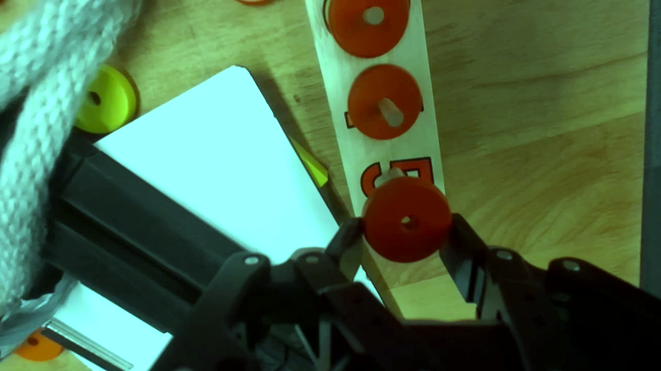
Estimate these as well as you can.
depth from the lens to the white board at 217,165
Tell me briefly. It's 7.7 in away.
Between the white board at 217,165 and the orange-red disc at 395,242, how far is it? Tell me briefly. That's roughly 4.0 in.
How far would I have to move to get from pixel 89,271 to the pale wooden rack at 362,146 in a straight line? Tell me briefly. It comes to 6.3 in.
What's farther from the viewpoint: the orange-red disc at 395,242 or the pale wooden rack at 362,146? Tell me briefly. I'd go with the pale wooden rack.
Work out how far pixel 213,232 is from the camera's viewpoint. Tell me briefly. Roughly 8.1 in.
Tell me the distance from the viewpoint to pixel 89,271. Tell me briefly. The depth is 7.9 in.
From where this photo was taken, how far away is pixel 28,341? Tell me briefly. 9.9 in, roughly.
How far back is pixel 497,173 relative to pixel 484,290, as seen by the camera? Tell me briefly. Roughly 4.1 in farther from the camera.
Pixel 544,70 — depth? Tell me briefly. 8.1 in, roughly.
